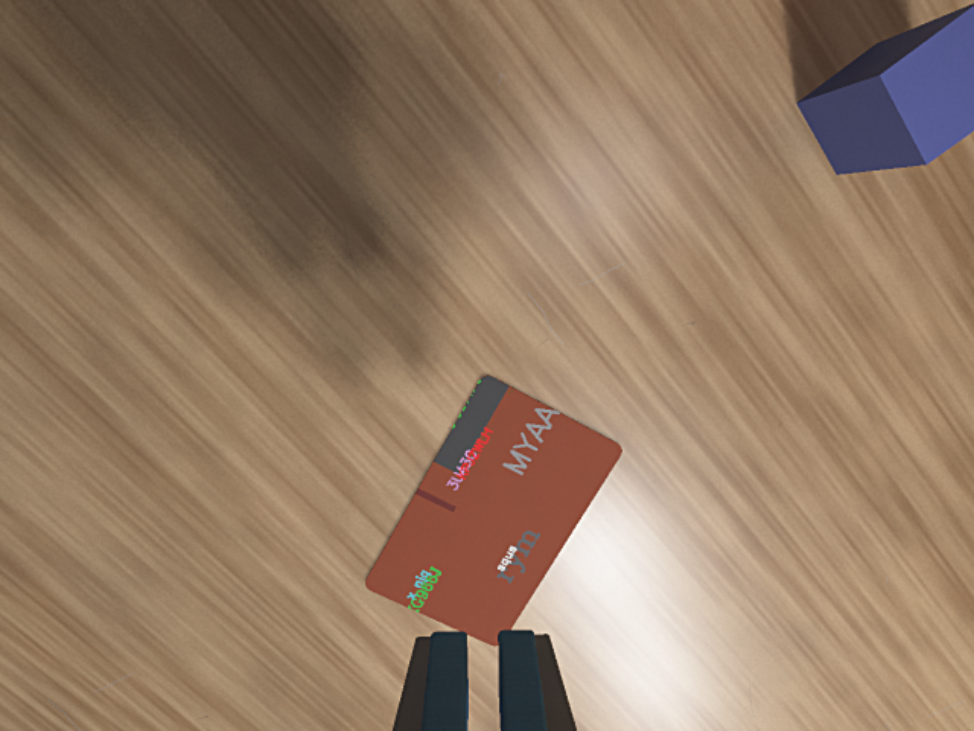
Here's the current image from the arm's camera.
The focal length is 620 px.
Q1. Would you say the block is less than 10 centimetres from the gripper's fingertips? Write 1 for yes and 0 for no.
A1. 0

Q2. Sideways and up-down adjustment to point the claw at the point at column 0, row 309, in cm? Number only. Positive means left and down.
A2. +14.4, -6.6

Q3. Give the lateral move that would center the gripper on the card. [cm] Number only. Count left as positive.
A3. -0.4

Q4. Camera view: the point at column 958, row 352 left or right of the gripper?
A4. right

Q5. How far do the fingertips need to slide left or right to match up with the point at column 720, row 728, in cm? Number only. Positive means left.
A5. -9.1

